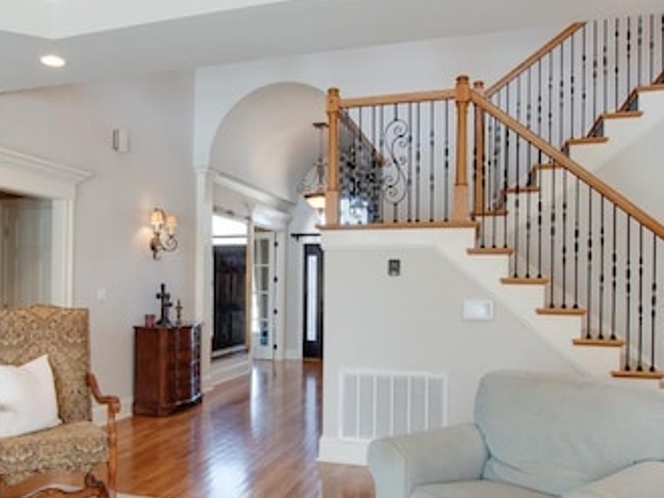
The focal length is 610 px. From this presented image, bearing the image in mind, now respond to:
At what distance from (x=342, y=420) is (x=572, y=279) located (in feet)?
8.05

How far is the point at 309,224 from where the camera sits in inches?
418

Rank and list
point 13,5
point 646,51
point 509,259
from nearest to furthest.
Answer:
point 13,5
point 509,259
point 646,51

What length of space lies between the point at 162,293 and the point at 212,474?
253cm

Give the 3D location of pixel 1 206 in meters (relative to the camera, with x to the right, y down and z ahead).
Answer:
(-2.96, -0.38, 5.29)

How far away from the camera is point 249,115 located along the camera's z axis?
7.58 meters

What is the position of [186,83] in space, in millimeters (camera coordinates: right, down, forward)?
(-1626, -1817, 6831)

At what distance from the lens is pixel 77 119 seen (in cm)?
507

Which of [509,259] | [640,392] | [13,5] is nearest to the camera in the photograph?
[640,392]

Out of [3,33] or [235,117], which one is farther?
[235,117]

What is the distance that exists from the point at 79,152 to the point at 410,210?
340 centimetres

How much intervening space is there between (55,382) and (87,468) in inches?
22.6

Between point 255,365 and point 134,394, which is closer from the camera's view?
point 134,394

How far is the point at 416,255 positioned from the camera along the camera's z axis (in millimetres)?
4334

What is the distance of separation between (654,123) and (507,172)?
1.20m

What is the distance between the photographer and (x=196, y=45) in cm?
349

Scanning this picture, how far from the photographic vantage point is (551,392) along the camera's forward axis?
8.79 ft

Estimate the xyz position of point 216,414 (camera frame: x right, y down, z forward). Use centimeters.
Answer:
(-113, 162, 584)

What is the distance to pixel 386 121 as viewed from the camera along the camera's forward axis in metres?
6.90

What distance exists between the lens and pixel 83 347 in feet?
11.9

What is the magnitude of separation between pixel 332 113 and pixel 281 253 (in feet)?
19.0

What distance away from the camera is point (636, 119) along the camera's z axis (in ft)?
18.0

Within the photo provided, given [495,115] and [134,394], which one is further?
[134,394]
